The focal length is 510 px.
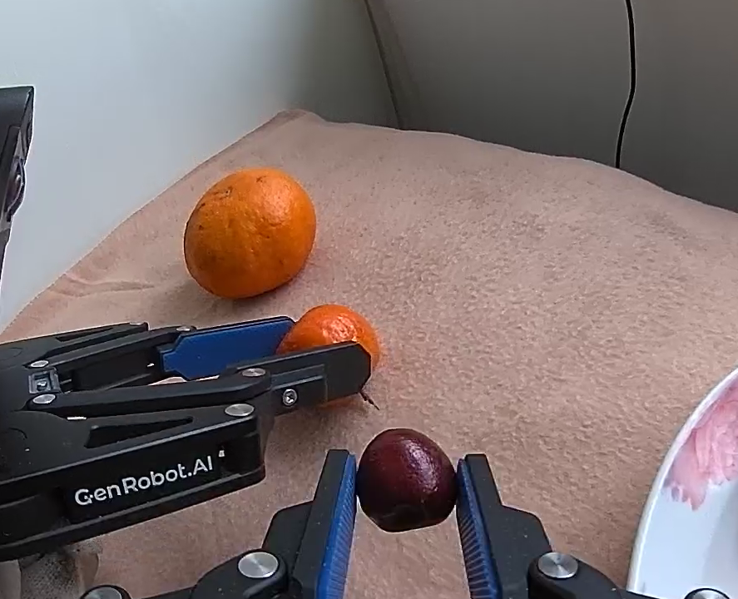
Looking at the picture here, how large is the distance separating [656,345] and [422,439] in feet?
0.39

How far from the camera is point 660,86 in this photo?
1.045ft

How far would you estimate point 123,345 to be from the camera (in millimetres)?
174

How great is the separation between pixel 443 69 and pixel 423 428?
15.47 inches

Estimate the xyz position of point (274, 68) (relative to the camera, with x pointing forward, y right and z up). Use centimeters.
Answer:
(42.2, -8.7, 20.8)

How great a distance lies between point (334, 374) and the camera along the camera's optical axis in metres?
0.17

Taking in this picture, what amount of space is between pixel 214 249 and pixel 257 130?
0.23 meters

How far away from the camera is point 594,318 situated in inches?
7.73

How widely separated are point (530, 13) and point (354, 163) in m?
0.20

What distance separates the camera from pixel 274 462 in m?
0.19

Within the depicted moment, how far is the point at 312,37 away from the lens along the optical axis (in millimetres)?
438

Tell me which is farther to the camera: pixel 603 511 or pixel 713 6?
pixel 713 6

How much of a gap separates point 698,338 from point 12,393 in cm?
24.1

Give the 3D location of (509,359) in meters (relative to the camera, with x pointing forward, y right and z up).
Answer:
(0.195, 0.055, -0.023)

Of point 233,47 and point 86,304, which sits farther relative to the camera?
point 233,47

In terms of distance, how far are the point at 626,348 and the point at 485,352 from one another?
57 millimetres

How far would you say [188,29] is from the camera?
347 millimetres

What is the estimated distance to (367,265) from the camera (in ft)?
0.85

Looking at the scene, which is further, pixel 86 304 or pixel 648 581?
pixel 86 304

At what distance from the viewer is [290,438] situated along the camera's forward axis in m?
0.20

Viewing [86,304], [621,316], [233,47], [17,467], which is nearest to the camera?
[17,467]

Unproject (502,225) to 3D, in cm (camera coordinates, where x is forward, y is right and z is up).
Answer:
(24.9, 6.7, 3.8)

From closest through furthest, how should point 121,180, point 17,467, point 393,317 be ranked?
point 17,467
point 393,317
point 121,180
